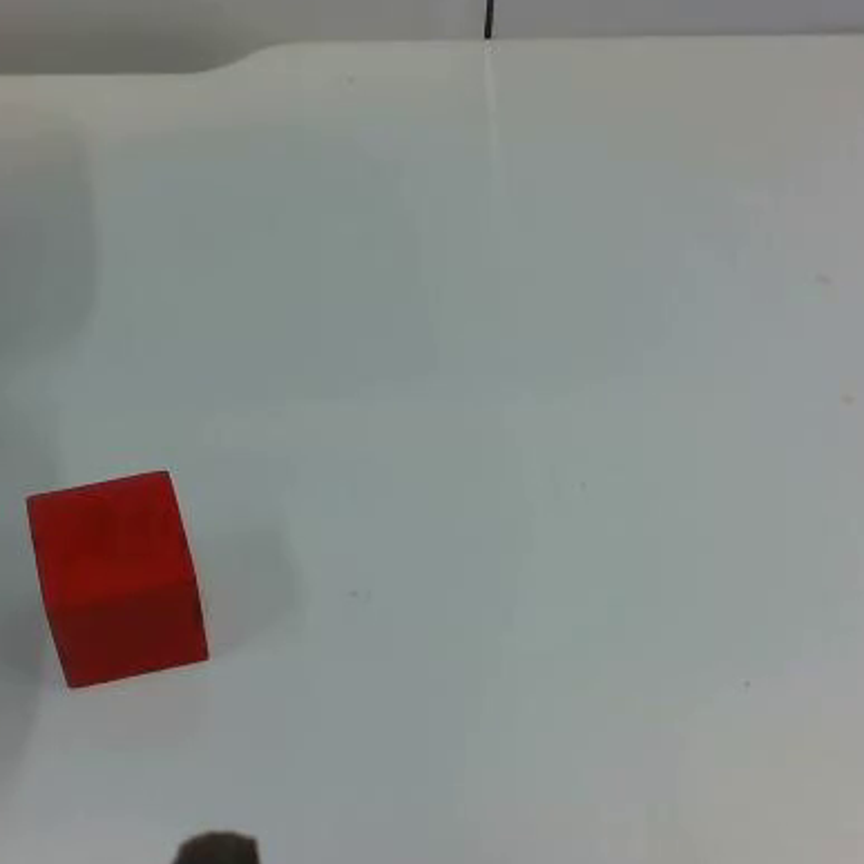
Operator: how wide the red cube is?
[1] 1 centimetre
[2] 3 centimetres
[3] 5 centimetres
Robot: [3]
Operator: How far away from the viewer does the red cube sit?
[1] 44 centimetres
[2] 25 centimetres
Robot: [1]
